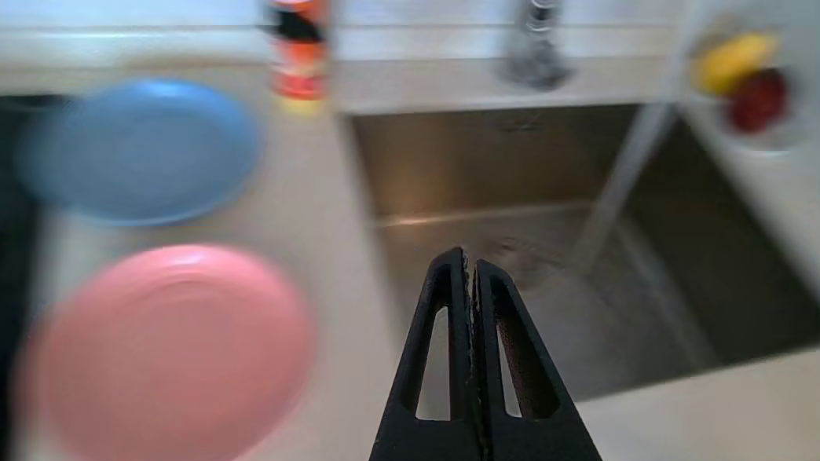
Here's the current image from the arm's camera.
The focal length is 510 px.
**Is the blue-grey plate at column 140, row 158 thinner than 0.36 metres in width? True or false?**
true

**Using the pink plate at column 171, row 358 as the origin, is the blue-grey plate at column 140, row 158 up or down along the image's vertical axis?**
up

